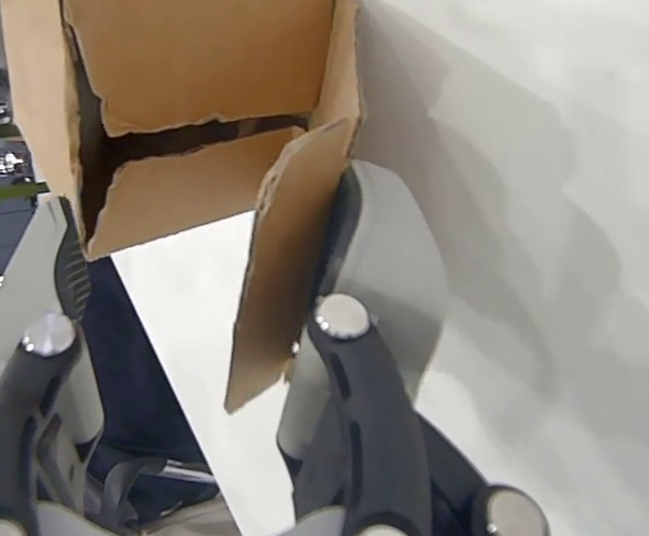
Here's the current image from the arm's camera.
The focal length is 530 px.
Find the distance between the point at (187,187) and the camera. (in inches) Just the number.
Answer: 5.9
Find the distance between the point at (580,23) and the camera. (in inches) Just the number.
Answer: 3.8
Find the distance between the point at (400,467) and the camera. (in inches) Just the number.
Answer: 2.8
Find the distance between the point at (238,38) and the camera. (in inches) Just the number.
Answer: 5.1
